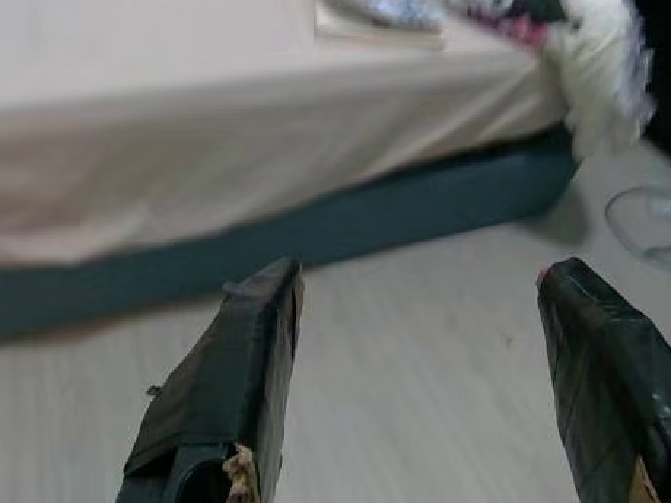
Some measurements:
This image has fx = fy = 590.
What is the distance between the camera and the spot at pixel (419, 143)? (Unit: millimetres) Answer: 999mm
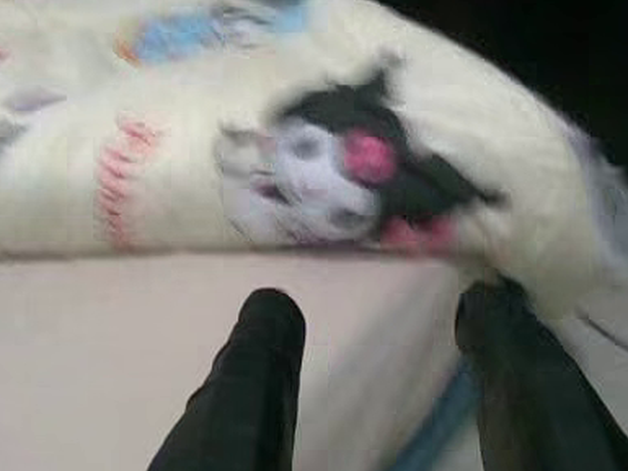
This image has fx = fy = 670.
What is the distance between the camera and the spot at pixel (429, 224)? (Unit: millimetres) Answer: 562mm
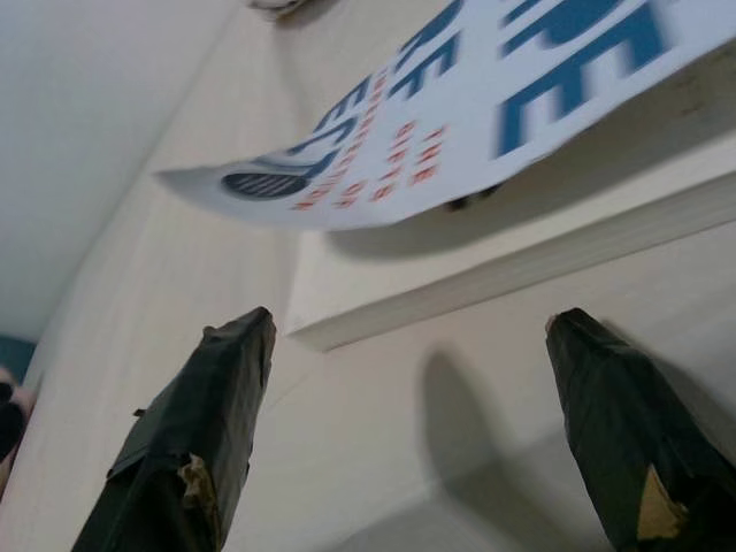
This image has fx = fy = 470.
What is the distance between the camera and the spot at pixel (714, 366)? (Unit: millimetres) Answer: 95mm
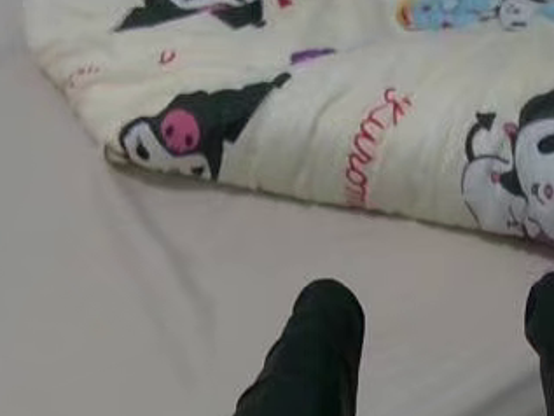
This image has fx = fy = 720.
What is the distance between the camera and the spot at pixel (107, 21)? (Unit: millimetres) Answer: 963mm
